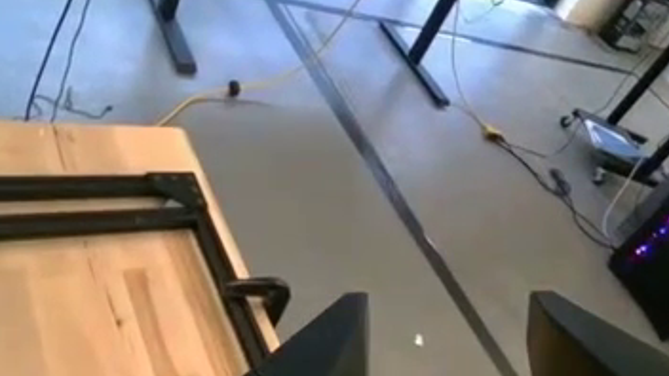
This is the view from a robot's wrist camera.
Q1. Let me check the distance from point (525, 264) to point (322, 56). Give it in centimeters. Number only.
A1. 150.5

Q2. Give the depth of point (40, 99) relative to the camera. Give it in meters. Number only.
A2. 2.177

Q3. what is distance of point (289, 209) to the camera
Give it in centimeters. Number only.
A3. 224.3

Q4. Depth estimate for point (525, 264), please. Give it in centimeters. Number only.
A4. 254.9

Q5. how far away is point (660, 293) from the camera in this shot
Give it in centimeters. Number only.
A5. 256.5

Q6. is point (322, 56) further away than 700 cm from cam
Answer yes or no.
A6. No.

